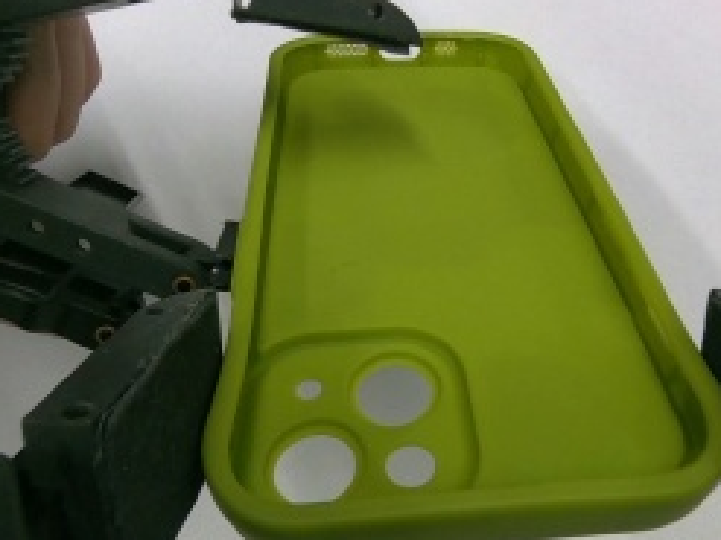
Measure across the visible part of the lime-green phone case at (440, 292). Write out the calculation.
Real size ≈ 6.7 cm
Endpoints: (233, 301), (659, 283)
Size in the image = √((659 - 233)² + (301 - 283)²) = 426 px
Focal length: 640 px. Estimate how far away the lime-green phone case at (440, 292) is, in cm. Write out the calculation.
Distance from the camera = focal length · real size / size in the image = 640 · 6.7 / 426 = 10.1 cm
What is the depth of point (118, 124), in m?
0.261
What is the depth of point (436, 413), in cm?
9.1
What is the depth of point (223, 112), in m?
0.262
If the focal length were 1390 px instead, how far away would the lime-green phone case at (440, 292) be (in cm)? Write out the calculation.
Distance from the camera = focal length · real size / size in the image = 1390 · 6.7 / 426 = 21.9 cm
